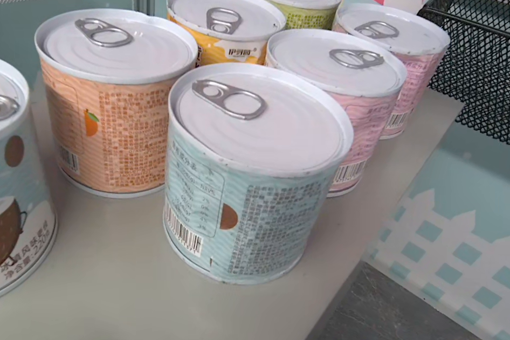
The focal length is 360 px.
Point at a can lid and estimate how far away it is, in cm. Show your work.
Pixel: (342, 62)
Edges: (267, 48), (406, 77)
Span in the image = sqrt((406 - 267)^2 + (77 - 48)^2) = 142 px
True span ≈ 7.5 cm
Depth = focal length * true span / span in the image = 360 * 7.5 / 142 = 19.0 cm
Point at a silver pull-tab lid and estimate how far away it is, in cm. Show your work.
Pixel: (213, 91)
Edges: (192, 88), (264, 111)
Span in the image = sqrt((264 - 192)^2 + (111 - 88)^2) = 76 px
True span ≈ 3.2 cm
Depth = focal length * true span / span in the image = 360 * 3.2 / 76 = 15.2 cm
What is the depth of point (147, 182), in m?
0.189
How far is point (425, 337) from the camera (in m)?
0.559
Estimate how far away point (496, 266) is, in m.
0.551
